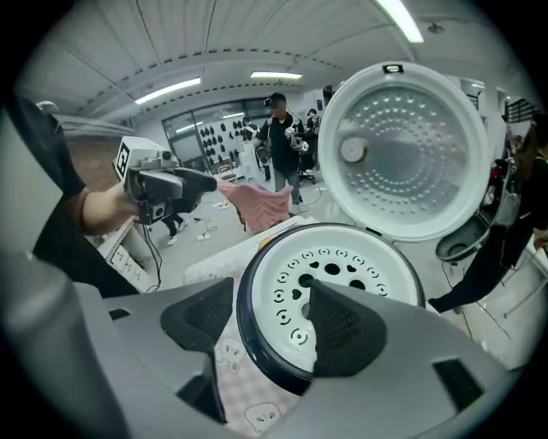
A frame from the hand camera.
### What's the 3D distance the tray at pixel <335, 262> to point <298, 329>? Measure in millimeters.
127 millimeters

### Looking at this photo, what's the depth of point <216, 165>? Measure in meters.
3.906 meters

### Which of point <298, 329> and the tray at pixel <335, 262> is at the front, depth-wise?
point <298, 329>

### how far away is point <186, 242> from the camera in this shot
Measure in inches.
77.4 inches

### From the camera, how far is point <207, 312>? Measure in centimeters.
6.0 centimeters

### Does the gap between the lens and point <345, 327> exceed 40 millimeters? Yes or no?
yes

